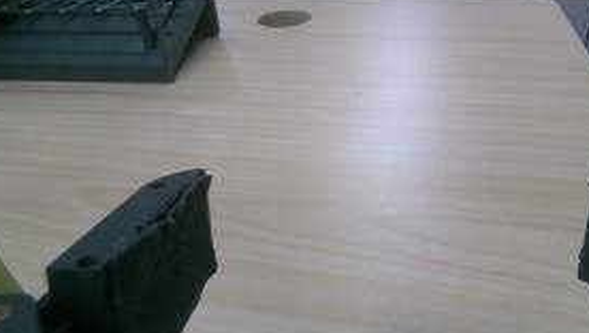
Depth-wise, which is further back, the rack at (62, 22) or the point at (216, 122)? The rack at (62, 22).
As seen in the photo, which lies farther from the camera: the point at (65, 141) or the point at (161, 310)? The point at (65, 141).
For this image, is the camera closer to the point at (135, 52) or not, when compared with the point at (150, 233)? (Y/N) N.
